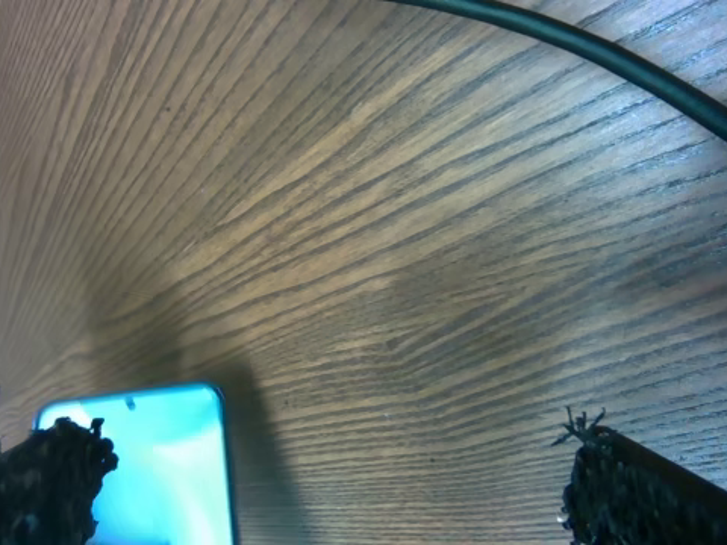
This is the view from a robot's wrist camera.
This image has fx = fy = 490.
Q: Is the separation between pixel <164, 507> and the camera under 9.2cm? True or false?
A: false
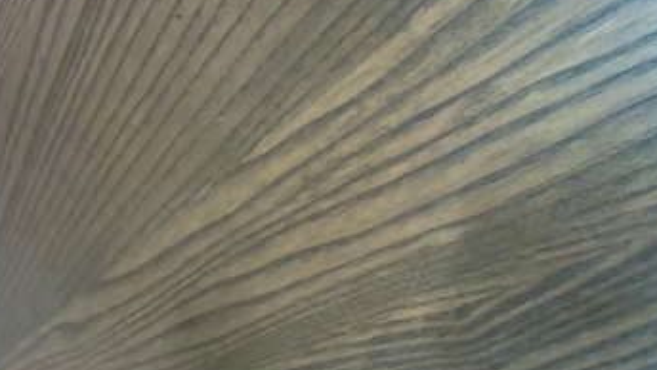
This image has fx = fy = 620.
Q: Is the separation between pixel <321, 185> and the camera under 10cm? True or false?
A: false
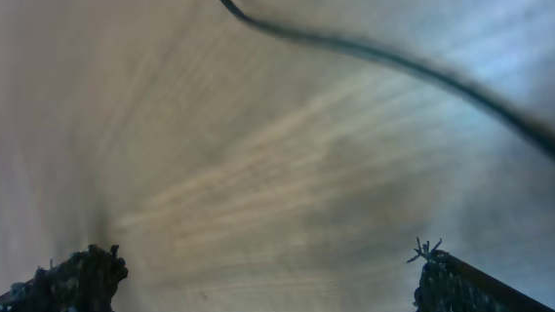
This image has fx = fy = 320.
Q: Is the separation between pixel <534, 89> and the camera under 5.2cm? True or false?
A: false
